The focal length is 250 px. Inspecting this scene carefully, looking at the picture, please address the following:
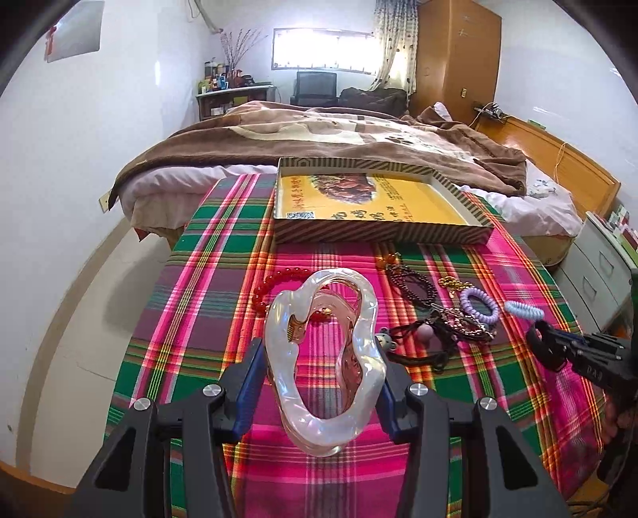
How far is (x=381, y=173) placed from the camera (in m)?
0.461

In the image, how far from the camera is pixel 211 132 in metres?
0.661

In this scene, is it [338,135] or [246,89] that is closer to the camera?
[338,135]

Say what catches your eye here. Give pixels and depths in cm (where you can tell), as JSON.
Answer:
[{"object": "brown blanket", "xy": [339, 135], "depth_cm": 88.1}, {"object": "dark bead bracelet", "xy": [410, 287]}, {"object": "yellow floor", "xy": [412, 198], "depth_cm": 40.1}, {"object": "gold chain", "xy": [454, 283]}, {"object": "red bead bracelet", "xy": [274, 279]}]

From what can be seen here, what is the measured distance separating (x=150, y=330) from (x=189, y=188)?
0.480 metres

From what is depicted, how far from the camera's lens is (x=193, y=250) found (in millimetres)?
278

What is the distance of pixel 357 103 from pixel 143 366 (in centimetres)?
254.2

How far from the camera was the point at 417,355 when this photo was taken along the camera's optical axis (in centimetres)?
19.4

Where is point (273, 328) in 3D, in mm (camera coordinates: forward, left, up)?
(94, 17, -19)

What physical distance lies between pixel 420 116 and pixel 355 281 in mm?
2227

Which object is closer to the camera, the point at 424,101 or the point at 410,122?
the point at 410,122

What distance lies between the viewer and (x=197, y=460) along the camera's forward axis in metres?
0.043

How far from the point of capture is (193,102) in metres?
1.669

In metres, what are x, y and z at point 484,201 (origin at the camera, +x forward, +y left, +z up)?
(0.454, -0.392, 0.180)

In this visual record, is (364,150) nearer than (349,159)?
No

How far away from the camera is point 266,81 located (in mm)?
1978

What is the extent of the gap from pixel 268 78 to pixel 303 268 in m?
2.788

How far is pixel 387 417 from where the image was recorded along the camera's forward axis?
0.070 metres
